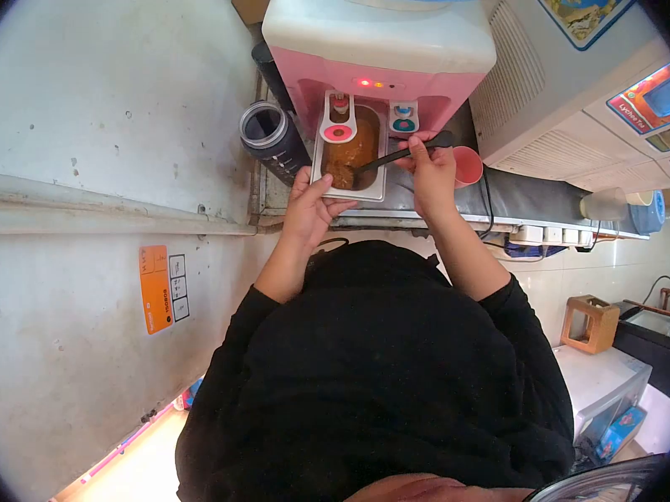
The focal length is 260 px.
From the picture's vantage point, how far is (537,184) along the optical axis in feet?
1.56

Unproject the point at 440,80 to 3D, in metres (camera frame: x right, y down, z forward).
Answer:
(0.125, -0.197, 0.234)

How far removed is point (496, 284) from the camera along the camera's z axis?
31.0 cm

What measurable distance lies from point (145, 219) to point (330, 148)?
12.29 inches

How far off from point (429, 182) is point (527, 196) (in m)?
0.41

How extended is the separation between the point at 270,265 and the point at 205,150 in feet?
0.78

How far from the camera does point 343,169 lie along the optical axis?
395 millimetres

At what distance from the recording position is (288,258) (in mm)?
371

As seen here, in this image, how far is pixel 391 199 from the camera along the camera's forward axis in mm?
541

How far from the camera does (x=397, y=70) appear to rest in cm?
21.9

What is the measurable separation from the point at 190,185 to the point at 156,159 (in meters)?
0.09

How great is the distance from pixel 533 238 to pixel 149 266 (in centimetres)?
79.2

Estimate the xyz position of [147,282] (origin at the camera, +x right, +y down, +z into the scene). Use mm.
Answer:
(-241, 41, 269)

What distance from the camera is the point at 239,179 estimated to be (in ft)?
1.76

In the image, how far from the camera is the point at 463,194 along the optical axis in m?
0.53

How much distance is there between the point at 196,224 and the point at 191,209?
0.263 feet

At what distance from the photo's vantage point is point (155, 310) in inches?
10.93

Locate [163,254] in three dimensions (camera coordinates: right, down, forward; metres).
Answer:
(-0.237, 0.005, 0.303)
